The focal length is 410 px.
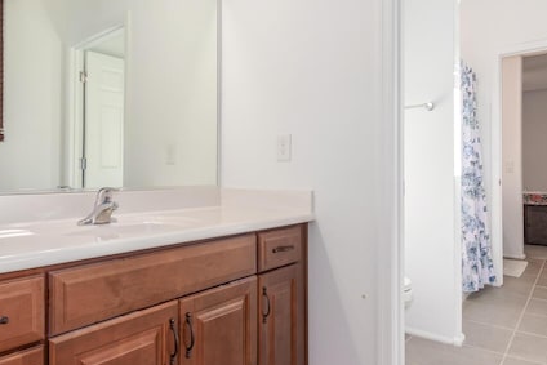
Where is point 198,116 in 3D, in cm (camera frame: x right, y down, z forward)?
(-39, -34, 204)

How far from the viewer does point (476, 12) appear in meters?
4.10

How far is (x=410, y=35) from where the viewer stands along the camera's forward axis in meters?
2.58

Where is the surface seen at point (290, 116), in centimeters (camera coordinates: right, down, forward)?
(7, -30, 186)

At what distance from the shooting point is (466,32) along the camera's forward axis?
409 centimetres

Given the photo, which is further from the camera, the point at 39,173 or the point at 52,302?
the point at 39,173

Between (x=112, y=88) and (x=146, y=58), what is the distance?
263 mm

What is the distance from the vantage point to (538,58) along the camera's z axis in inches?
226

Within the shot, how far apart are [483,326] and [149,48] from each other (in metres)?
2.56

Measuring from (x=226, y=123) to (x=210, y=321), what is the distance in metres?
1.07

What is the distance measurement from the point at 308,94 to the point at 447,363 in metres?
1.53

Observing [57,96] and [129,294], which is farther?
[57,96]

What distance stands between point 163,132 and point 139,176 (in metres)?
0.26

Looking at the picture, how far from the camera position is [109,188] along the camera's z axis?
1429 mm

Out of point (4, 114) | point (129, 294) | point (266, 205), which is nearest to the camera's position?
point (129, 294)

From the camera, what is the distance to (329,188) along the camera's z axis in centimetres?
176

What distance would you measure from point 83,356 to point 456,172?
219 cm

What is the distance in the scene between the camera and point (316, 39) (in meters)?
1.77

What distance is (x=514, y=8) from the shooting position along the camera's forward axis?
12.9 feet

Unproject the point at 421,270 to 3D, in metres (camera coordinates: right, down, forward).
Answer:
(0.87, 0.52, 2.61)

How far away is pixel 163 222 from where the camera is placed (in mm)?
1491

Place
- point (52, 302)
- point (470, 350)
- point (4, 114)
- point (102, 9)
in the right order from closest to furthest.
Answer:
point (52, 302), point (4, 114), point (102, 9), point (470, 350)

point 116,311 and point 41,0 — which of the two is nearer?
point 116,311
